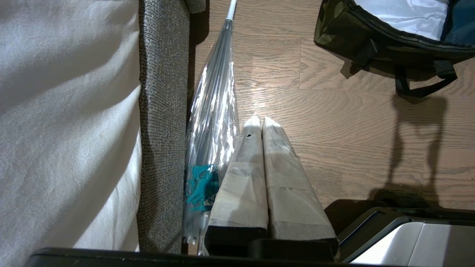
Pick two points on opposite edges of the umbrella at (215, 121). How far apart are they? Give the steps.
True size ≈ 11.6 cm
Edge pixels: (189, 119), (238, 123)
Apparent size = √((238 − 189)² + (123 − 119)²) = 49 px
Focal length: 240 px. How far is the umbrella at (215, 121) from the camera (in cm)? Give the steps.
Distance = focal length × true size ÷ apparent size = 240 × 11.6 ÷ 49 = 56.8 cm
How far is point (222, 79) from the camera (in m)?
0.581
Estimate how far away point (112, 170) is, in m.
0.220
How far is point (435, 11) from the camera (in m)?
0.589
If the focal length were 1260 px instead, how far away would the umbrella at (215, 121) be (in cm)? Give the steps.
Distance = focal length × true size ÷ apparent size = 1260 × 11.6 ÷ 49 = 298.3 cm
